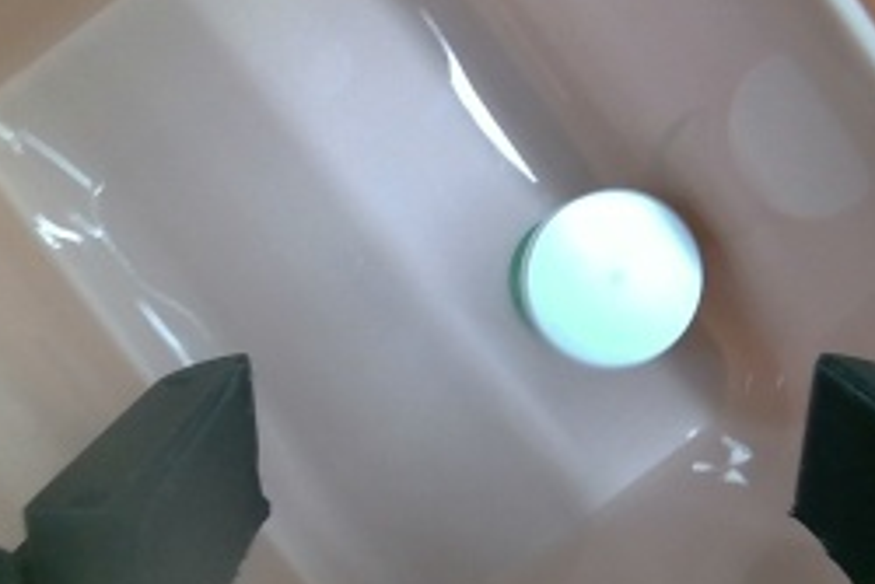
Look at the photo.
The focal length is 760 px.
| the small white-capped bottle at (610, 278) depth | 6.7 in. |
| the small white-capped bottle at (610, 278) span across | 1.6 in. |
